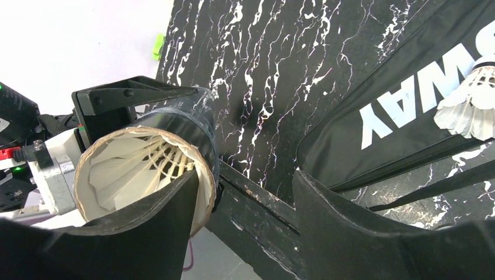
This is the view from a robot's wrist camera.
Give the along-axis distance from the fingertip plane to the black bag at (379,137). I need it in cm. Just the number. 14.3
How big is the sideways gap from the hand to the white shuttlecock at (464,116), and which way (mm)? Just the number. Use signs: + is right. +234
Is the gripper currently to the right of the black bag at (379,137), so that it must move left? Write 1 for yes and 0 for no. 0
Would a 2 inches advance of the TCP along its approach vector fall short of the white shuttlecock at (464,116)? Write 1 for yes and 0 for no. 1
